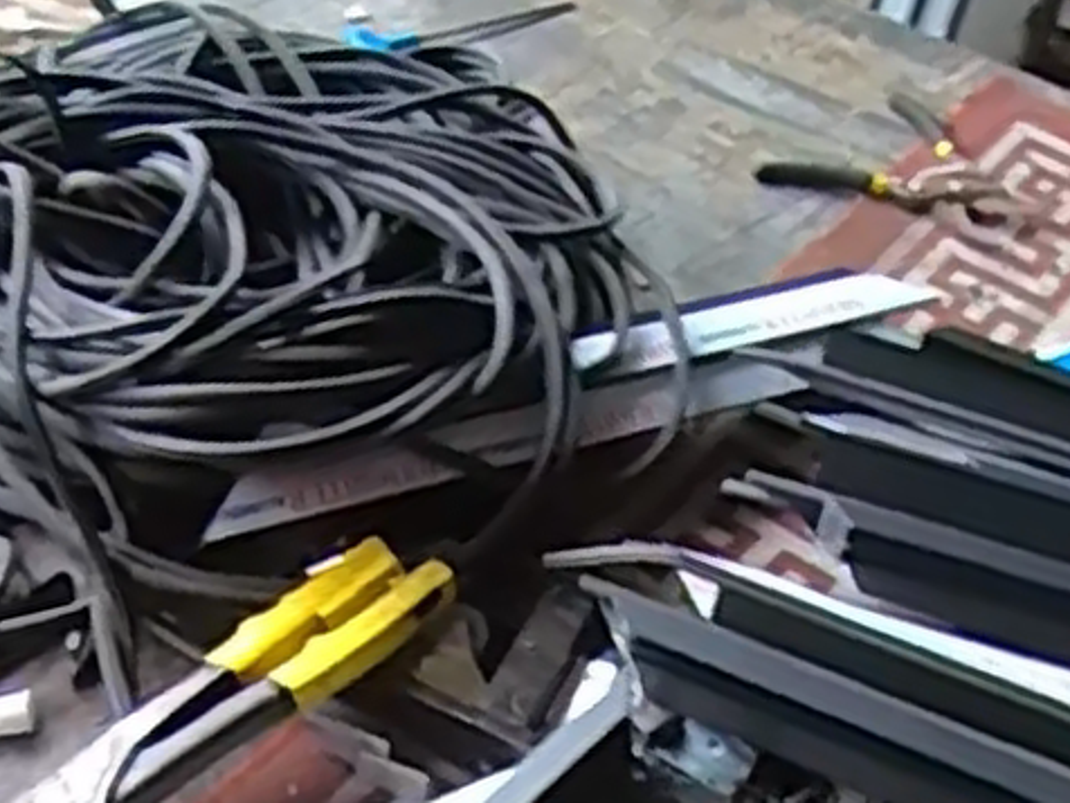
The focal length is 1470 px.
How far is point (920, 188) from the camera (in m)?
1.073
